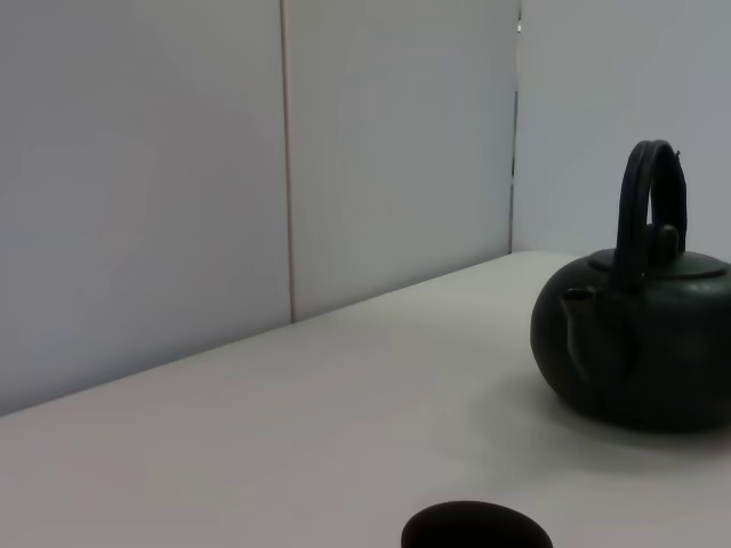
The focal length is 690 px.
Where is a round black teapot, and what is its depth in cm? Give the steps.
Location: (631, 325)
Opposite edges: (631, 154), (631, 426)
Size in the image = 426 - 154 = 272 px
Real size ~ 14.4 cm
Distance = focal length * real size / size in the image = 690 * 14.4 / 272 = 36.5 cm
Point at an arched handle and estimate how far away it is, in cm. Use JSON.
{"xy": [653, 166], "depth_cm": 36.6}
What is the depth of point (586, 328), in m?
0.329
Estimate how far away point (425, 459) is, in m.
0.356
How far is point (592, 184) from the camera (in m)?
0.832
